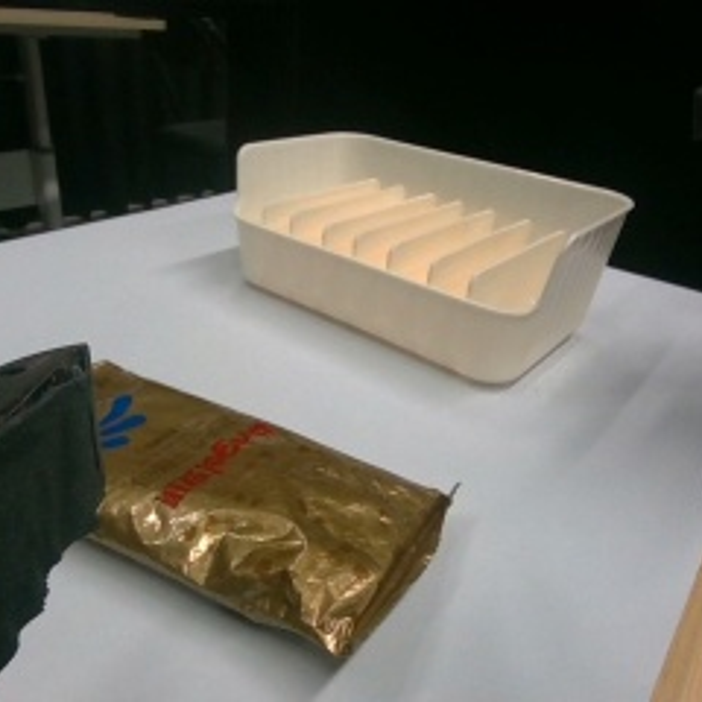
Operator: The cream ridged tray, length end to end?
Robot: It's about 24.1 centimetres long.
Operator: If I drew a straight line from the packet @ (291,530) to the cream ridged tray @ (372,244), how long would it be?
Robot: About 21.2 centimetres.
Operator: Checking: how far is the packet from my camera right now?
Robot: Close to 21.5 centimetres.
